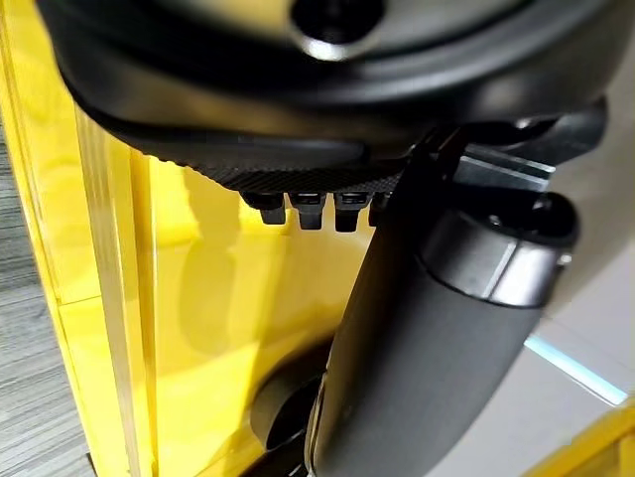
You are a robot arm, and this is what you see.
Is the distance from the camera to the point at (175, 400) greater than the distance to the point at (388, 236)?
yep
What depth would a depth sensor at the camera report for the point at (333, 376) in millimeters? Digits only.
81
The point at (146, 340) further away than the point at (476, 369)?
yep
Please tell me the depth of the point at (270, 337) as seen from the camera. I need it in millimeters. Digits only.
313
